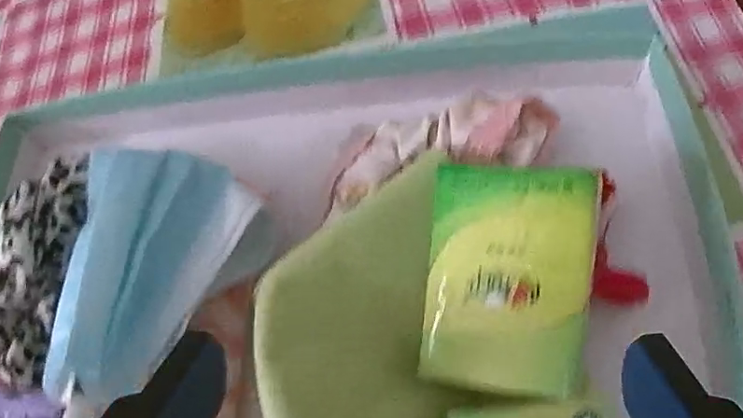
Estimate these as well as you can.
Q1. If the green tissue pack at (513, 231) were slid straight up to the top edge of the photo, would it still be in the left half?
A1. No

Q2. Which way, left or right in the image, would the green tissue pack be shoved if the blue face mask were pushed straight into it?
A2. Right

Q3. Would the blue face mask be right of centre in a horizontally flipped copy of this image?
A3. Yes

